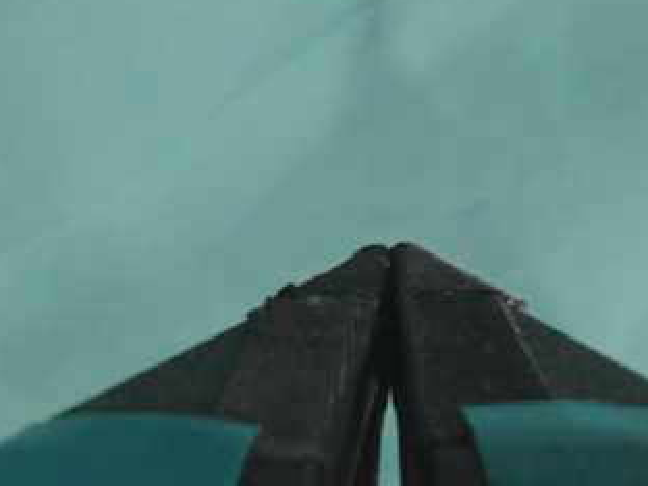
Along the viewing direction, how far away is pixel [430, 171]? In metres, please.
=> 0.490 metres
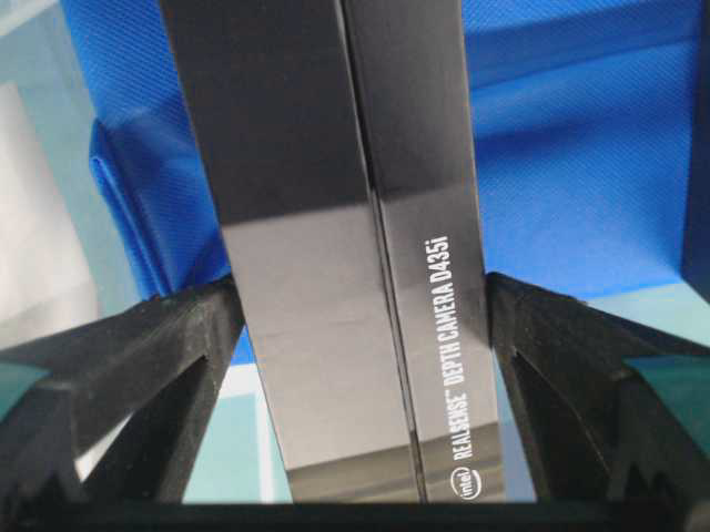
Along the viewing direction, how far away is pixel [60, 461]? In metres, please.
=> 0.094 metres
